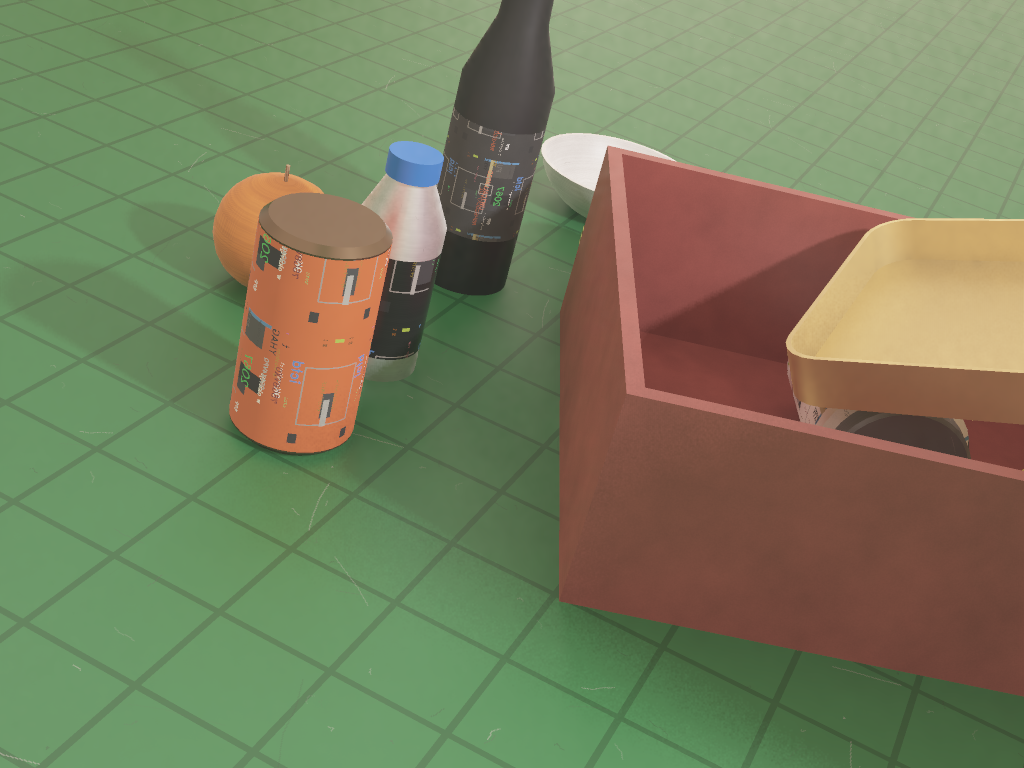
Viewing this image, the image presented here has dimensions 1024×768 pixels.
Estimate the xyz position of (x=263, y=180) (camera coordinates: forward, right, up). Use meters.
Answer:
(0.825, -0.148, 0.121)

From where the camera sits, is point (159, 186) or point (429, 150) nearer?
point (429, 150)

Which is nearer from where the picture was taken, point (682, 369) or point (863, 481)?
point (863, 481)

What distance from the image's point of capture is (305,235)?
65.9 centimetres

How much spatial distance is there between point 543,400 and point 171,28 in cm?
59.2

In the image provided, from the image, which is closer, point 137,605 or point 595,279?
point 137,605

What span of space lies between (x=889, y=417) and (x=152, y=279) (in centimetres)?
43.5

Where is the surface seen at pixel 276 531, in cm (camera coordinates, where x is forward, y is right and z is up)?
(66.1, -11.2, -7.0)

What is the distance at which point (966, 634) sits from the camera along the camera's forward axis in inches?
26.33

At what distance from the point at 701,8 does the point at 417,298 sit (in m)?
1.05

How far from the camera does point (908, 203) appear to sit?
1.27 m

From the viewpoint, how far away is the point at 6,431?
0.68 metres

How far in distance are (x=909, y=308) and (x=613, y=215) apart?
18.5 cm

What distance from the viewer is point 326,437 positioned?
2.341 ft

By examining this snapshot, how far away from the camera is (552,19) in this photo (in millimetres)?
1506

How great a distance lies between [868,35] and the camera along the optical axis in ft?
5.84

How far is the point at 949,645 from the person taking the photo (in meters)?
0.67
